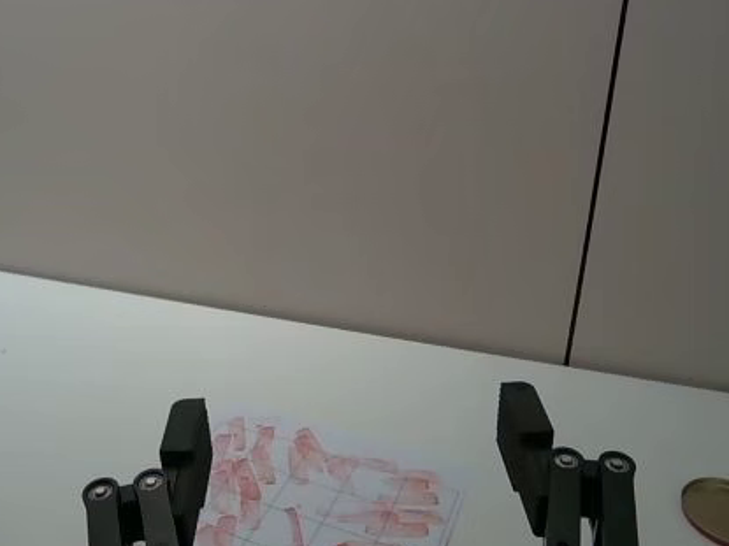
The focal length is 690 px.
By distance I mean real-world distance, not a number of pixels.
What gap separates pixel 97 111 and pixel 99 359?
245mm

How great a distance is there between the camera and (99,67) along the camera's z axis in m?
0.649

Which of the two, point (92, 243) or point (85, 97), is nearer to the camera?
point (85, 97)

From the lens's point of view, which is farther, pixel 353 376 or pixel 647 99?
pixel 353 376

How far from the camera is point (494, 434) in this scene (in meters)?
0.555

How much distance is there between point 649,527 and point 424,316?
0.882ft

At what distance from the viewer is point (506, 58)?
0.554m

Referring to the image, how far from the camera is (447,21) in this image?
0.554 meters

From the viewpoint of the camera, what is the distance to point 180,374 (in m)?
0.607

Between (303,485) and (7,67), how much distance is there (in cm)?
51.4

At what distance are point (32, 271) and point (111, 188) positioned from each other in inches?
6.42

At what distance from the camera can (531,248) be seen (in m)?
0.616

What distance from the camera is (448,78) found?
0.572 m

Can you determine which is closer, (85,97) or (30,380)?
(30,380)

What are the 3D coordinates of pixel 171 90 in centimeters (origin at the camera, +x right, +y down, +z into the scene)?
(-18.4, -17.4, 64.0)

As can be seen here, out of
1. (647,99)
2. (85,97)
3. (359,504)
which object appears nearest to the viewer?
(359,504)

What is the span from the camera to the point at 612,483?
0.468 ft

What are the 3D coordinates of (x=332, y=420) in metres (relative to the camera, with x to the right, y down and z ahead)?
(-0.026, 0.118, 0.562)

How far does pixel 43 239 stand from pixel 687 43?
65.9cm

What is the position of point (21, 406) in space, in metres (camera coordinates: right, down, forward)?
(-0.280, 0.109, 0.558)

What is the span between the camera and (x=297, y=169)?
641 mm

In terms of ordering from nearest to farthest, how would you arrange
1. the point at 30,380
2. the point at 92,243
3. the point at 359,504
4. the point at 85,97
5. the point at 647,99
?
the point at 359,504 < the point at 647,99 < the point at 30,380 < the point at 85,97 < the point at 92,243

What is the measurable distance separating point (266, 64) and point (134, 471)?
1.167ft
